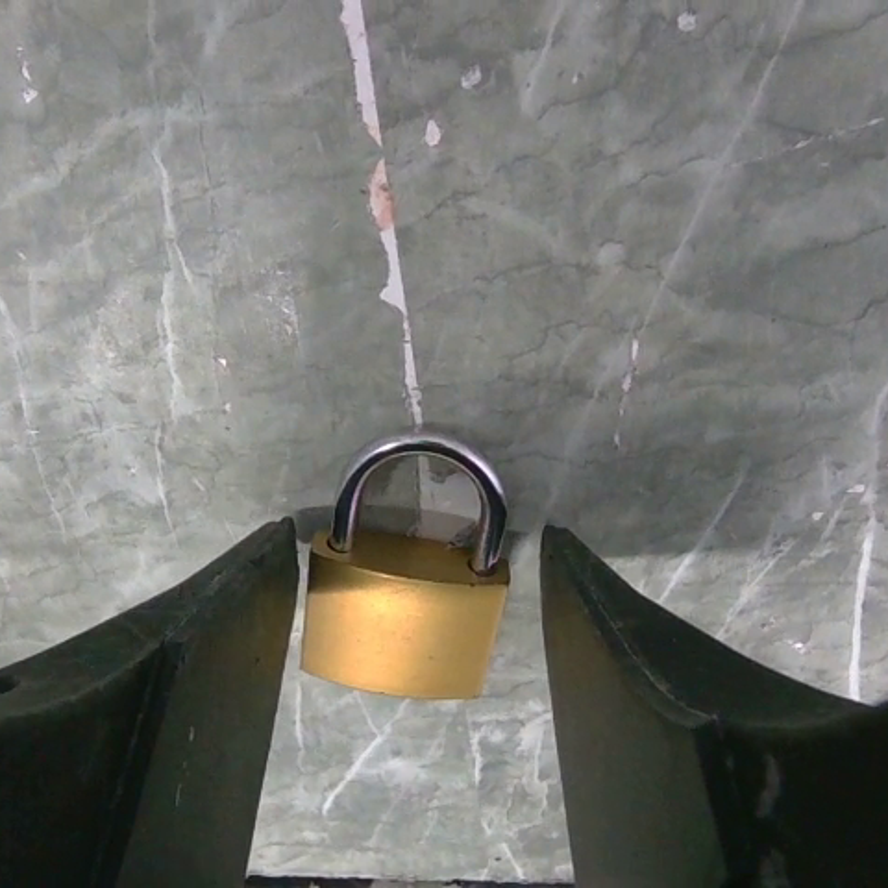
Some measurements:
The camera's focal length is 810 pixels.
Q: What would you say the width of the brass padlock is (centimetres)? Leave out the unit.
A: 3.7
